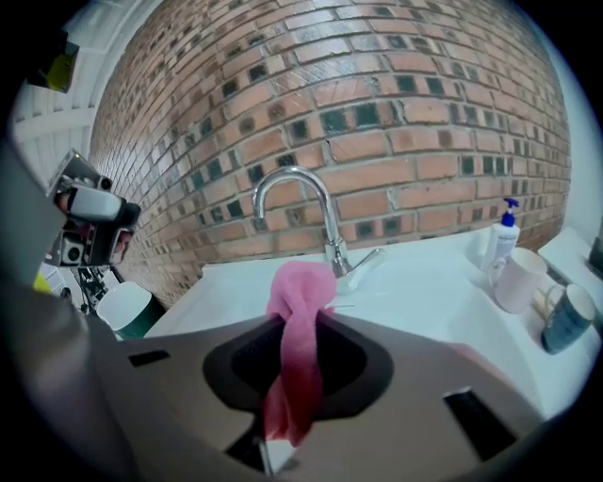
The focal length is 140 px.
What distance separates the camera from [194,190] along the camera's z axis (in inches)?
14.45

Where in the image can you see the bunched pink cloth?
[301,286]

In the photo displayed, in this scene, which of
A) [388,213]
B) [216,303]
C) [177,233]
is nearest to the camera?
[388,213]

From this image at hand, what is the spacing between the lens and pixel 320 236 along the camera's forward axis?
352mm

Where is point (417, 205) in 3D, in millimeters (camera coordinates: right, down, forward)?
(264, -75, 268)

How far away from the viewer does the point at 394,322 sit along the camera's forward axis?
8.48 inches

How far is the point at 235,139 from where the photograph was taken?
0.283 m

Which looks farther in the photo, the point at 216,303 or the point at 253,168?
the point at 216,303

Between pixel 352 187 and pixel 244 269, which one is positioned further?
pixel 244 269

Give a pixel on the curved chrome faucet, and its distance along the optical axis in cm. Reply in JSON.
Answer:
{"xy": [324, 212], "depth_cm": 24.8}

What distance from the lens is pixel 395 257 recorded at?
30.4cm

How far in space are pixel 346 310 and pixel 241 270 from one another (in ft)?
1.096

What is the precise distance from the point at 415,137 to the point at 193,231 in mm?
689

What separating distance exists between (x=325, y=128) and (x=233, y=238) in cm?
38.2

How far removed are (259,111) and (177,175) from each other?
34.0cm

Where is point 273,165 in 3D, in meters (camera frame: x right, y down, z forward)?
(-0.063, -0.165, 0.297)

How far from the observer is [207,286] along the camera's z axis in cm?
43.1

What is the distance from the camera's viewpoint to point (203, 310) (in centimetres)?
34.8

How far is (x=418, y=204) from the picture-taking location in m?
0.266
